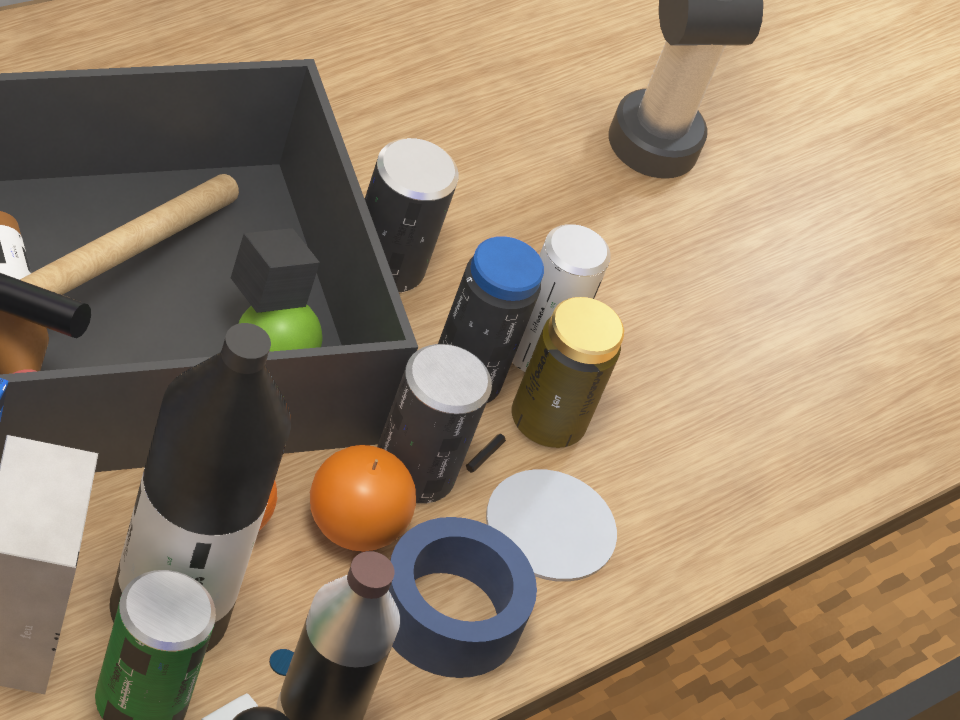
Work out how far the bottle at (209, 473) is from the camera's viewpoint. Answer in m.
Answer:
Seen from the camera, the bottle at (209, 473) lies at a depth of 1.95 metres.
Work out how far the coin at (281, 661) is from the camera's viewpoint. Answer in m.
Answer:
Seen from the camera, the coin at (281, 661) lies at a depth of 2.13 metres.
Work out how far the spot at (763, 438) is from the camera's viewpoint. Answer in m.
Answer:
Seen from the camera, the spot at (763, 438) lies at a depth of 2.39 metres.
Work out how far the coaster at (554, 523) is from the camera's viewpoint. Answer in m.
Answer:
Seen from the camera, the coaster at (554, 523) lies at a depth of 2.28 metres.
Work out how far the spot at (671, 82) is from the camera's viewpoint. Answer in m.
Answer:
Seen from the camera, the spot at (671, 82) lies at a depth of 2.49 metres.
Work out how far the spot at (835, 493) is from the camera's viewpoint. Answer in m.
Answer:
Seen from the camera, the spot at (835, 493) lies at a depth of 2.37 metres.
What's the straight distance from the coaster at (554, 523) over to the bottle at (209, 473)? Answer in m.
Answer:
The distance of the coaster at (554, 523) from the bottle at (209, 473) is about 0.41 metres.
